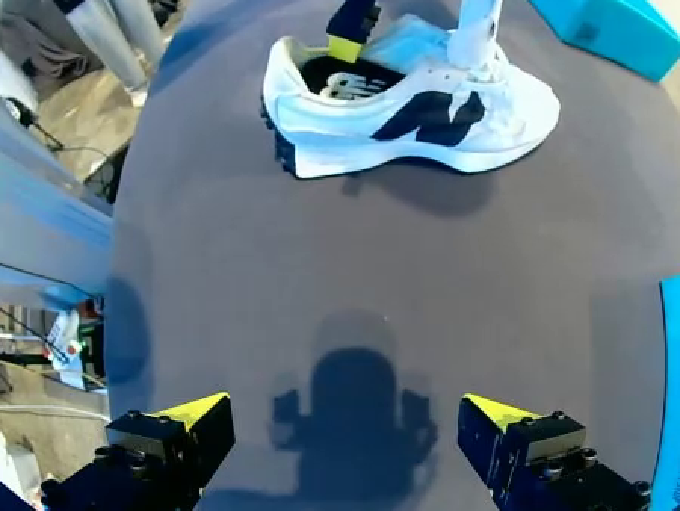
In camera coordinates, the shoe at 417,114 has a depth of 22 centimeters.
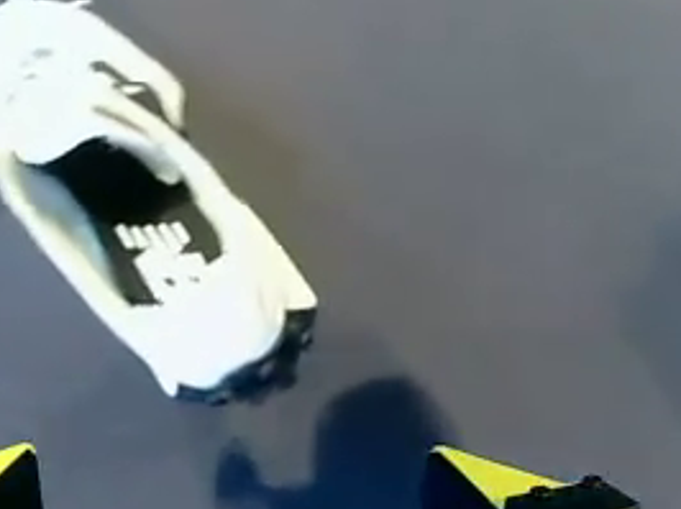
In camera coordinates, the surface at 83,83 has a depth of 21 centimeters.
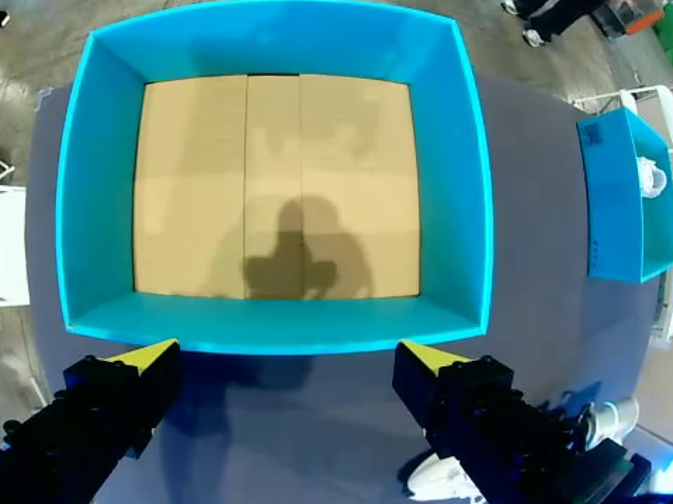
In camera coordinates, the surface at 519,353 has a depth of 41 centimeters.
